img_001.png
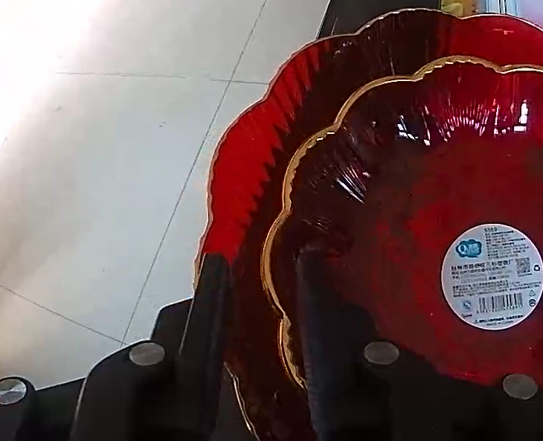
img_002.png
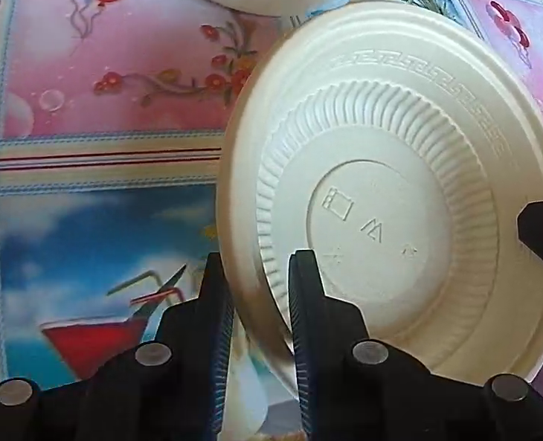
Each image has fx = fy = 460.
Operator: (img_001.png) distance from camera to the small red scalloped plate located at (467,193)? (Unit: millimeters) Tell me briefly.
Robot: Roughly 174 mm.
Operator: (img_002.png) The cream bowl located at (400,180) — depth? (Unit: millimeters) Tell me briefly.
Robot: Roughly 182 mm from the viewpoint.
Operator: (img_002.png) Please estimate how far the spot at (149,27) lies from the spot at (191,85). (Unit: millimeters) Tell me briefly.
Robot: About 35 mm, straight-line.
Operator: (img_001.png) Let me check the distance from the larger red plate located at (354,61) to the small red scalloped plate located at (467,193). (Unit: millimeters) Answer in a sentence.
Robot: My estimate is 71 mm.
